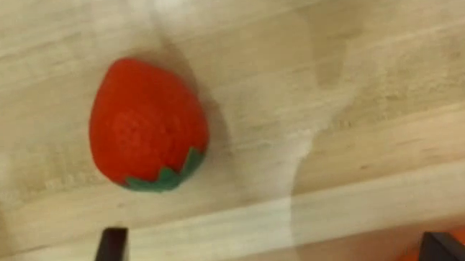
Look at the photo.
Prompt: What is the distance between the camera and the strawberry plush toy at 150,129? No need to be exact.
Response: 7 inches

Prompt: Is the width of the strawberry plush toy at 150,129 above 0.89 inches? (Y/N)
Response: Y

